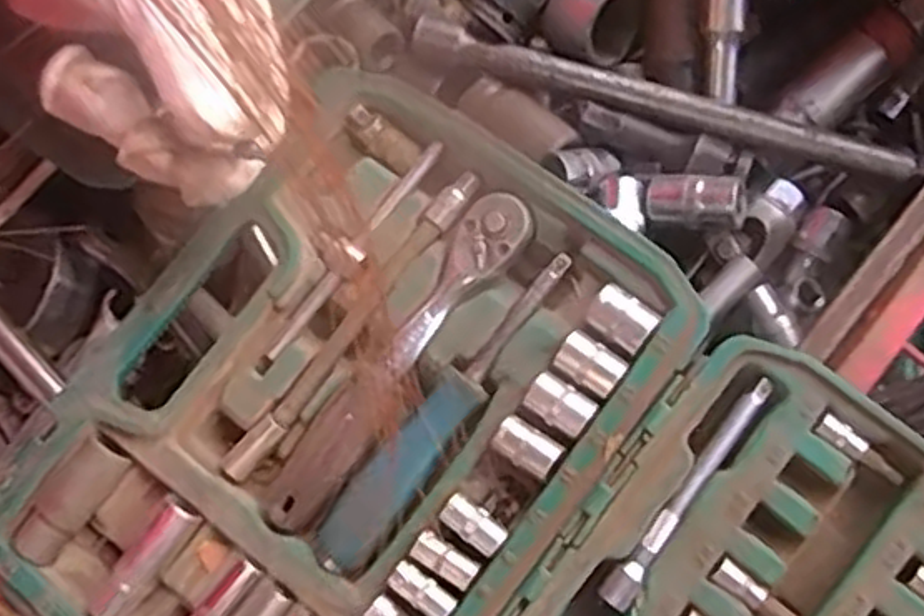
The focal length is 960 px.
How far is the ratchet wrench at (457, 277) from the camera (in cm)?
37.4
